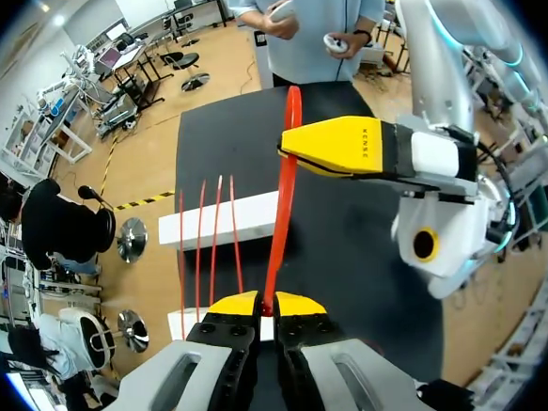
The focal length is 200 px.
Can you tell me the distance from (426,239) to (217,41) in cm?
368.3

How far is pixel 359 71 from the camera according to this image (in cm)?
181.4

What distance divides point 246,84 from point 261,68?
16.68 inches

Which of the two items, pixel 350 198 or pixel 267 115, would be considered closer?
pixel 350 198

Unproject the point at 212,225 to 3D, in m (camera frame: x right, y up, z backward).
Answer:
(-0.121, -0.039, -0.383)

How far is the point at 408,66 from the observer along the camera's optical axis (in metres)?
1.79

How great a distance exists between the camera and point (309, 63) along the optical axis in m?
0.58

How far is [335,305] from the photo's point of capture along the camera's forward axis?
40.9 centimetres

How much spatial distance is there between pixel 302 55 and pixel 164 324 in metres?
1.76

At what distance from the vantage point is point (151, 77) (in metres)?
2.19

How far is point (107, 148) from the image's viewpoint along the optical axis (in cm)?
178.8

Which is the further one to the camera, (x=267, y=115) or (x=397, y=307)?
(x=267, y=115)

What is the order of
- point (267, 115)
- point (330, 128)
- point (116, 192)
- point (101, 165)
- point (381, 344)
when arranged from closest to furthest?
point (330, 128)
point (381, 344)
point (267, 115)
point (116, 192)
point (101, 165)

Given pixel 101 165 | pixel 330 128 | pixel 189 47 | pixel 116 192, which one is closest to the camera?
pixel 330 128

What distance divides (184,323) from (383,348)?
477 mm

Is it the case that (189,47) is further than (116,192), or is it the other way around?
(189,47)

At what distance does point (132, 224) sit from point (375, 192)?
1.73 meters

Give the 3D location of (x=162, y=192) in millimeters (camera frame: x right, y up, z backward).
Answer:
(-925, 111, -1467)

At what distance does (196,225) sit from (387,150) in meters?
0.38

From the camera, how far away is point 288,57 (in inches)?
22.66

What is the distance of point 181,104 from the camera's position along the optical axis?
1.82 m

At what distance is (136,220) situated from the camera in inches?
54.59

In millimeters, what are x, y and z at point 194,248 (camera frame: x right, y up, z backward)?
(-202, -110, -470)
